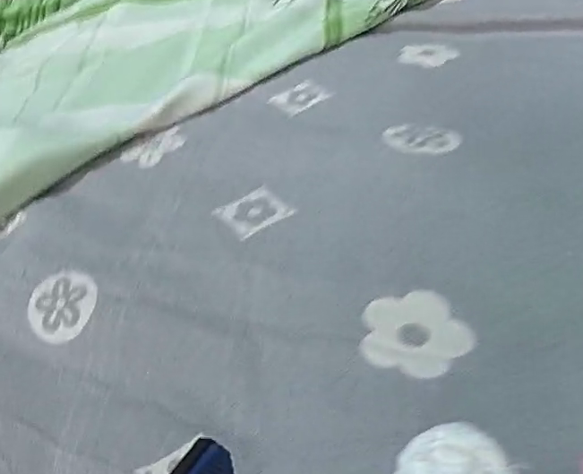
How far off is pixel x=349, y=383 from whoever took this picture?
Around 0.220 m.
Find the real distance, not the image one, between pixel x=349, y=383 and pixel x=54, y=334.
0.161 m or so.
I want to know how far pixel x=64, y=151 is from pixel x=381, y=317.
Best guess: 0.263 m.
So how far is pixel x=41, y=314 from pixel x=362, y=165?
Just about 0.204 m.
